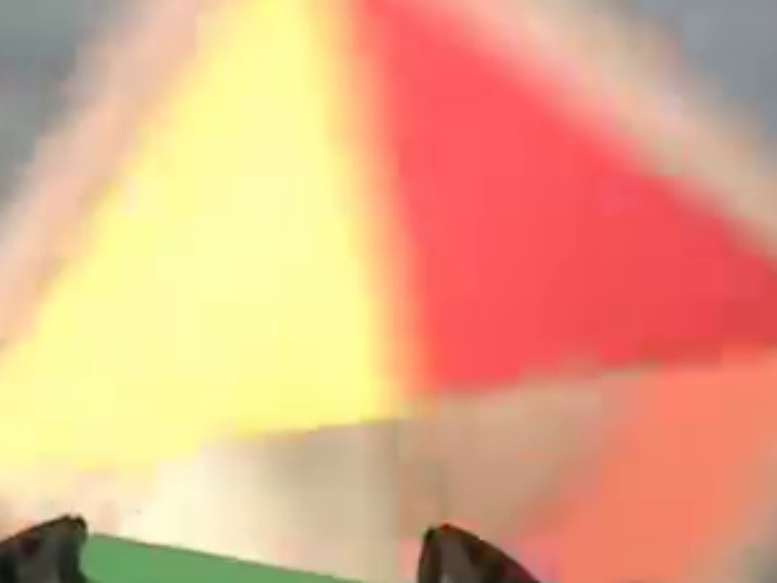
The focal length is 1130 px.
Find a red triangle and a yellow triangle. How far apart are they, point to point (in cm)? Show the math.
Red triangle: at (558, 258), depth ≈ 16.8 cm
Yellow triangle: at (218, 309), depth ≈ 16.4 cm
Gap in the image plane ≈ 5.1 cm
Depth gap = 16.8 - 16.4 = 0.4 cm
Straight-line distance = sqrt(gap in the image plane^2 + depth gap^2) = sqrt(5.1^2 + 0.4^2) = 5.1 cm
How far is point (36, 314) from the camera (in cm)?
16.1
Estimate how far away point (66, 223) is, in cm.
15.9
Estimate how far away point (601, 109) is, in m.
0.166
